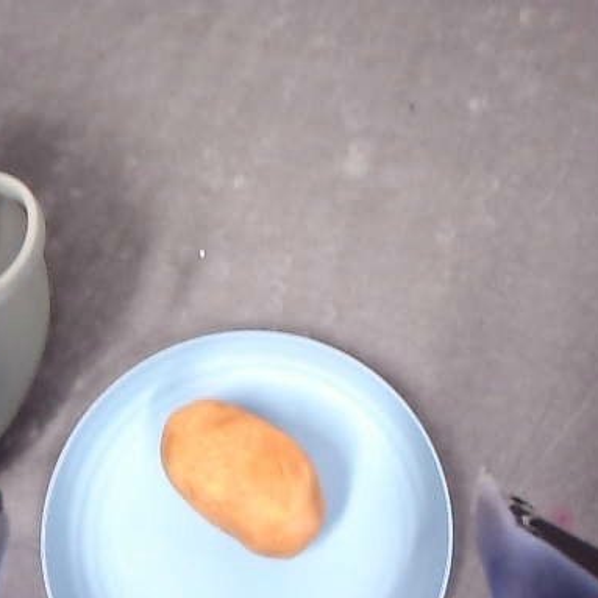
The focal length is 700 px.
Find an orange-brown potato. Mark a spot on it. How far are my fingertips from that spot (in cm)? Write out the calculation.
Where the fingertips would meet: at (244, 508), depth ≈ 13.4 cm
Orange-brown potato: at (241, 472), depth ≈ 31.6 cm
Forward = object depth - fingertip depth = 31.6 - 13.4 = 18.2 cm
Right of the fingertips ≈ -0.2 cm
Down from the fingertips ≈ 1.9 cm
Straight-line distance = sqrt(forward^2 + right^2 + down^2) = sqrt(18.2^2 + (-0.2)^2 + 1.9^2) = 18.3 cm
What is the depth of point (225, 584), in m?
0.351
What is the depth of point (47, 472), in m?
0.388
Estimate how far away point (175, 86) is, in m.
0.488
